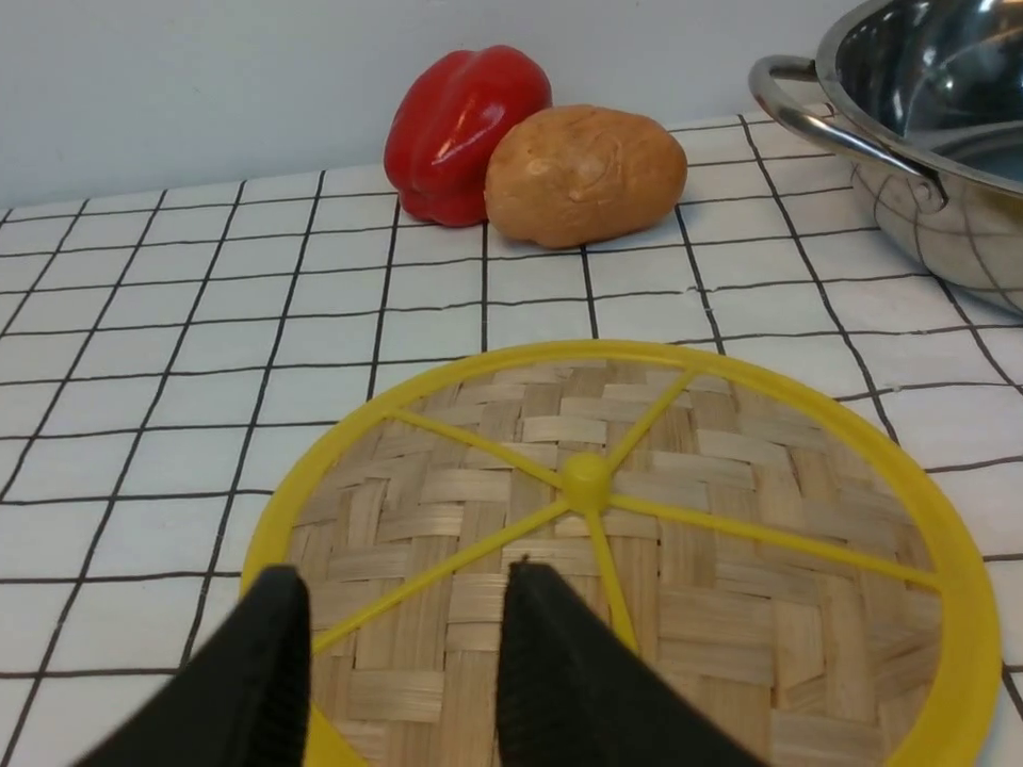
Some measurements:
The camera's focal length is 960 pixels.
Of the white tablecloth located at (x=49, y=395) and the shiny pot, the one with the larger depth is the white tablecloth.
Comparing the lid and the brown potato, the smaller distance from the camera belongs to the lid.
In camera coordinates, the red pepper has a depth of 45.4 cm.
